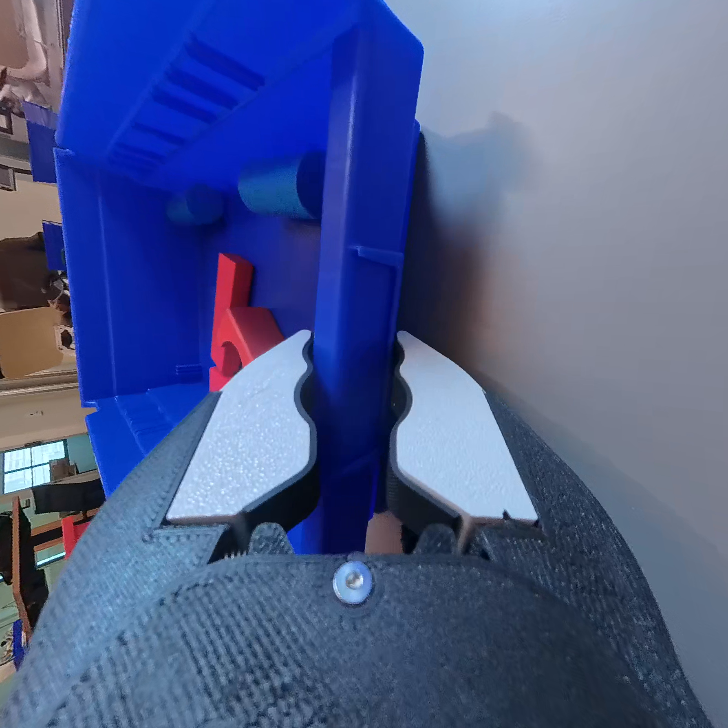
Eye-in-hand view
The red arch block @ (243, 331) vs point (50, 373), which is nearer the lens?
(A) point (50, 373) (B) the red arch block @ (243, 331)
B
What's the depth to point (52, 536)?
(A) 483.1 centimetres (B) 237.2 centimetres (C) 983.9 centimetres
B
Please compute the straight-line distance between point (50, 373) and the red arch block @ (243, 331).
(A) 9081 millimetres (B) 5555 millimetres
B
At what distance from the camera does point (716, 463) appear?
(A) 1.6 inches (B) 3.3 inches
B
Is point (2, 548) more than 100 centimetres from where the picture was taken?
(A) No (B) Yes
B
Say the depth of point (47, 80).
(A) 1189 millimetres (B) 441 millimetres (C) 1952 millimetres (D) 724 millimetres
A
